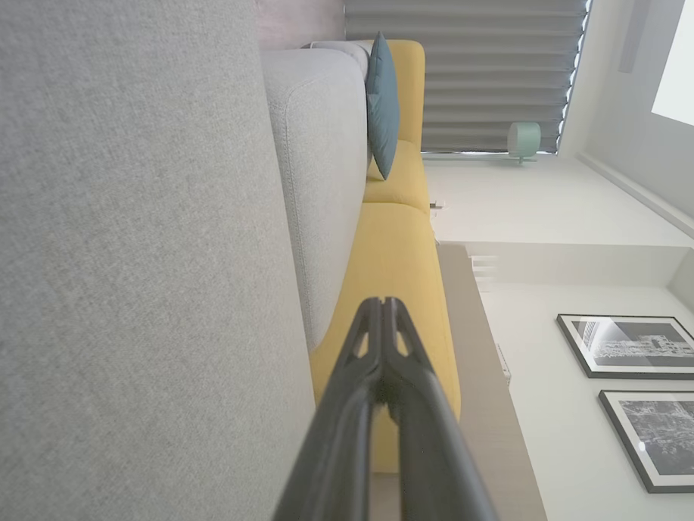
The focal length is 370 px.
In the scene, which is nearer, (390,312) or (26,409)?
(390,312)

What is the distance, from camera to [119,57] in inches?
6.95

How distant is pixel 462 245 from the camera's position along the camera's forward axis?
2.047m

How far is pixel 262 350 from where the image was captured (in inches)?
13.36

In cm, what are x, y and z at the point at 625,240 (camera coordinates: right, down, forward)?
(160.9, -12.0, 198.9)

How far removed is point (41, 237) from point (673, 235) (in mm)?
2783

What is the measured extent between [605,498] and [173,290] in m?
1.470

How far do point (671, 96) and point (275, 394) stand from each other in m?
3.254

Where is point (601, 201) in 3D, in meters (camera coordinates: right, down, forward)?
(1.828, -0.432, 2.508)

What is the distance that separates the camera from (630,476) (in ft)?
3.668

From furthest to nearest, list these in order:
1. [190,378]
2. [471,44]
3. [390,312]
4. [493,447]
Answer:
[471,44], [493,447], [190,378], [390,312]

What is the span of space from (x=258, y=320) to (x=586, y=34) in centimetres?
402.2

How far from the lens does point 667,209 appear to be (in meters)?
2.244

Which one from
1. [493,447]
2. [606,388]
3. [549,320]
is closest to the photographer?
[493,447]

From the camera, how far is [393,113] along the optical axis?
1811 millimetres

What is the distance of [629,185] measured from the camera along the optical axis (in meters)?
2.667

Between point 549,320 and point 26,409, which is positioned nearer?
point 26,409

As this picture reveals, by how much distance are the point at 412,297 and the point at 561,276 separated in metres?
1.469

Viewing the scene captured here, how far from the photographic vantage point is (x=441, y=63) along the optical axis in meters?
3.371

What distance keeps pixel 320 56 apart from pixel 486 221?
1593mm

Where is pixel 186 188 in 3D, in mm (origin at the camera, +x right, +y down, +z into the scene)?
(-94, -42, 228)

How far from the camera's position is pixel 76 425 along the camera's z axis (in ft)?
0.510

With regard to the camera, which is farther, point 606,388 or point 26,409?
point 606,388
